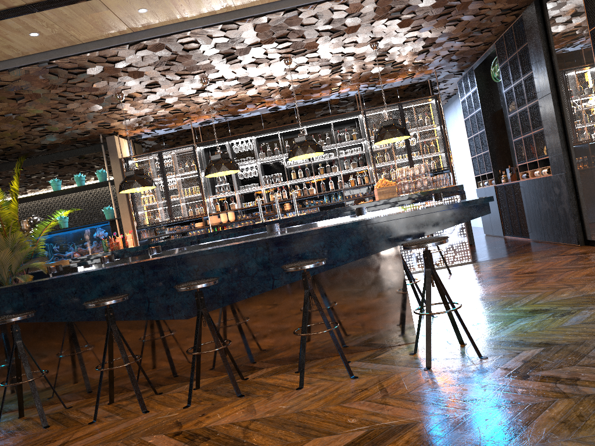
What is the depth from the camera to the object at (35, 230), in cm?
1123.8
